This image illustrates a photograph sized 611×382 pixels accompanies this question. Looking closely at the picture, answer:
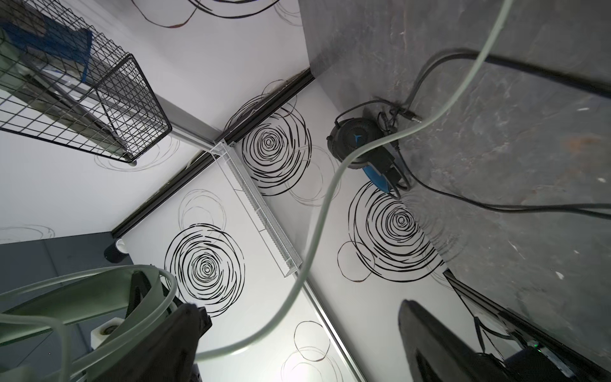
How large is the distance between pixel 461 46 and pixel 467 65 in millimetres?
16

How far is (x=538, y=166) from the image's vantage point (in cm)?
18.4

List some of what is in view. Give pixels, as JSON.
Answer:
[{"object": "black headphones", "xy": [361, 142]}, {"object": "cord", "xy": [317, 231]}]

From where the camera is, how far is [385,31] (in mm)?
257

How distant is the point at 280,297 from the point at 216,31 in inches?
28.38

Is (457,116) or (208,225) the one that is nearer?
(457,116)

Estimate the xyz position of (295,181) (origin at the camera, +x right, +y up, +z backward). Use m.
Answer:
(-0.011, 0.026, -0.743)

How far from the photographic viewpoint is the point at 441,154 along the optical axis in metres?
0.30

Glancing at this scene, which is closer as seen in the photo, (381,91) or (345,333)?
(381,91)

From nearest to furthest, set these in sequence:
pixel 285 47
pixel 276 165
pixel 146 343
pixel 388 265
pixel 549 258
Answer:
1. pixel 146 343
2. pixel 549 258
3. pixel 285 47
4. pixel 388 265
5. pixel 276 165

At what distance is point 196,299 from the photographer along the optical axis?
2.562 ft

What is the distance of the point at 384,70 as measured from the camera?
0.31 metres

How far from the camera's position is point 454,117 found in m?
0.24

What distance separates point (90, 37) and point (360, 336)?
869mm

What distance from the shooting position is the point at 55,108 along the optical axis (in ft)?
0.73

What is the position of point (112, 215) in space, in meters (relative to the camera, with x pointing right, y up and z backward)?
(-0.664, -0.084, -0.759)

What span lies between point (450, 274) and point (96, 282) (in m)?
0.78

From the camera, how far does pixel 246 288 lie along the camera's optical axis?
2.453ft
